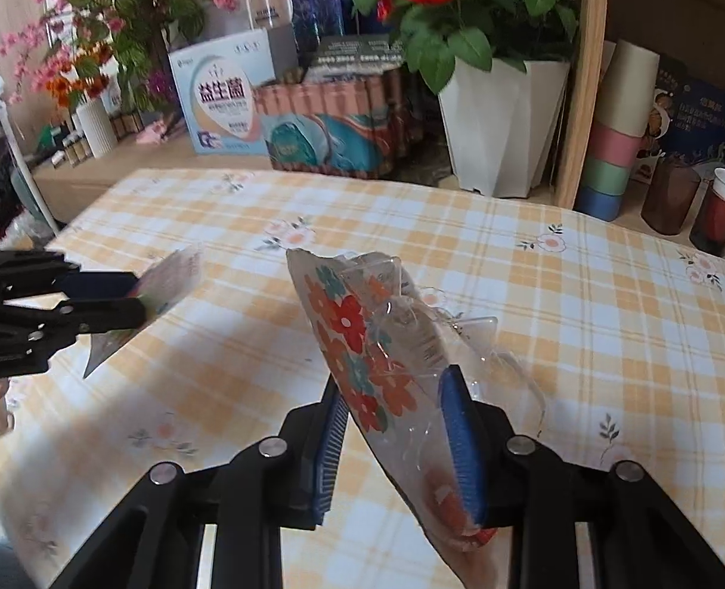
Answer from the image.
range to the spot at <449, 580>: 15.4 centimetres
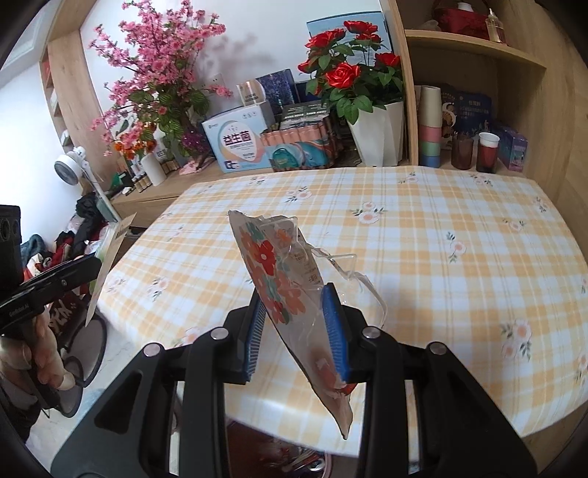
range to the spot at <265, 399>: 21.5 centimetres
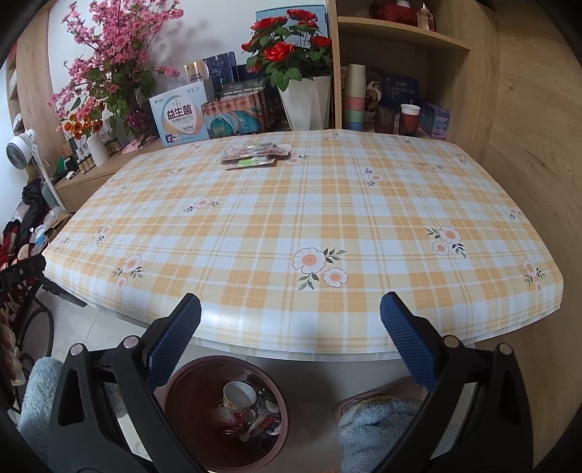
range to the spot at <335, 108>: 56.6 centimetres
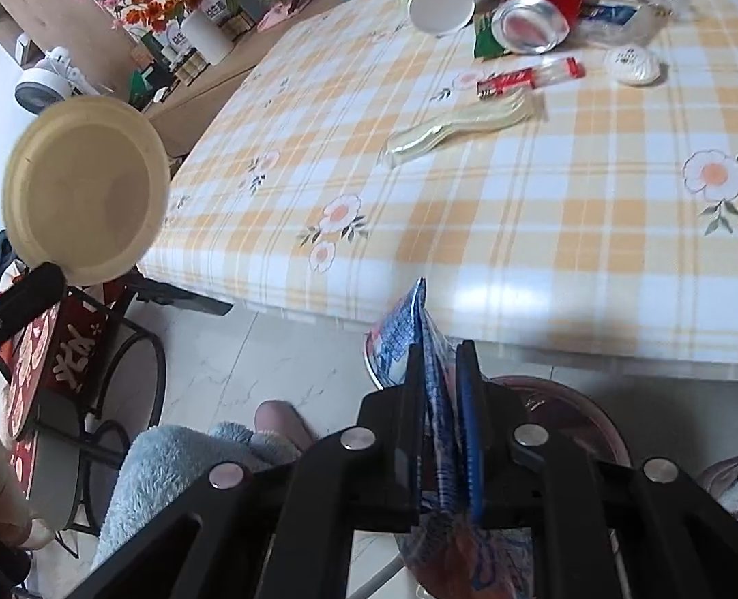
range to the spot at <372, 118>: 37.6 centimetres
